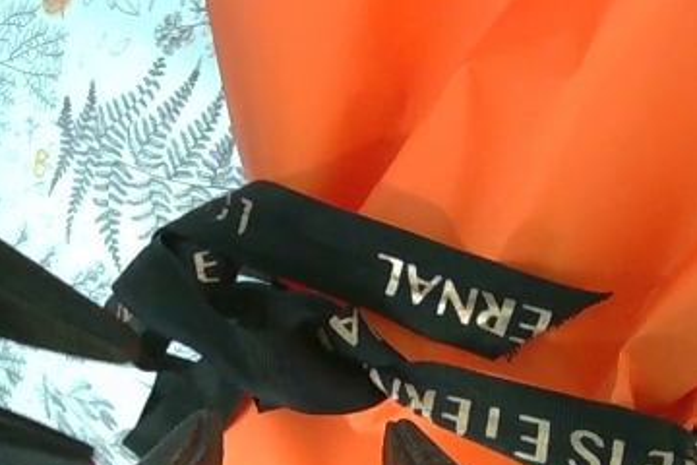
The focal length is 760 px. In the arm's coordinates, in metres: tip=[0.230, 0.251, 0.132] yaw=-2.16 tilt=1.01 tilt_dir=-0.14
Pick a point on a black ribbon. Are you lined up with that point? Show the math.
Black ribbon: pixel (461, 309)
Going straight down, the gripper lands at: (408, 413)
Gap right in the image ≈ 0.010 m
Gap up in the image ≈ 0.026 m
Image right, in the arm's axes = (cos(yaw), sin(yaw)) = (cos(-2.16), sin(-2.16)) = (-0.556, -0.831)
Image up, in the arm's axes = (-sin(yaw), cos(yaw)) = (0.831, -0.556)
Move = gap right × image right + gap up × image up = 0.010 × (-0.556, -0.831) + 0.026 × (0.831, -0.556) = (0.016, -0.023) m
New position = tip + move = (0.230, 0.251) + (0.016, -0.023) = (0.246, 0.228) m
Length of the move = √(0.016² + (-0.023)²) = 0.028 m
Lined up (within 0.02 m)? 0.028 ≥ 0.02, so no
